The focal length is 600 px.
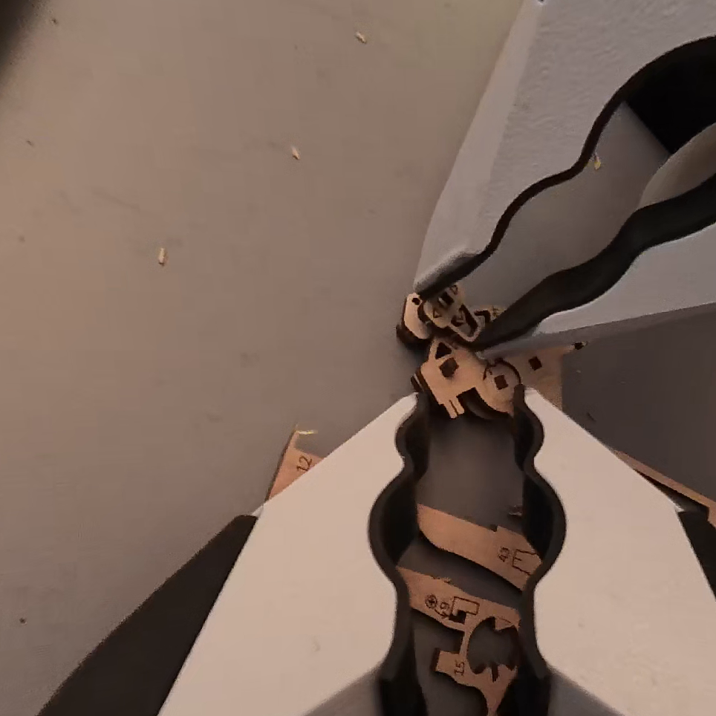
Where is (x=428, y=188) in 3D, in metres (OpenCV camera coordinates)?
(0.022, -0.045, 0.172)

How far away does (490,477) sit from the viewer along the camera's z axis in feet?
0.518

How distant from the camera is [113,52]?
152 mm

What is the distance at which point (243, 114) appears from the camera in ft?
0.521

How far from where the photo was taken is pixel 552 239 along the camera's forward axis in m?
0.184

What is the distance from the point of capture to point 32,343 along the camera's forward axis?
0.132 metres

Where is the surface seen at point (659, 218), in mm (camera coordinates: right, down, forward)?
(61, -27, 115)

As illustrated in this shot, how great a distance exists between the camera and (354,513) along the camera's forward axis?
0.309 ft

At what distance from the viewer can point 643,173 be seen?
0.204 metres

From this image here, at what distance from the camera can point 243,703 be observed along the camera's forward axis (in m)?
0.066

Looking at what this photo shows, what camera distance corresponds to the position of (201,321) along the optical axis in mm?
144
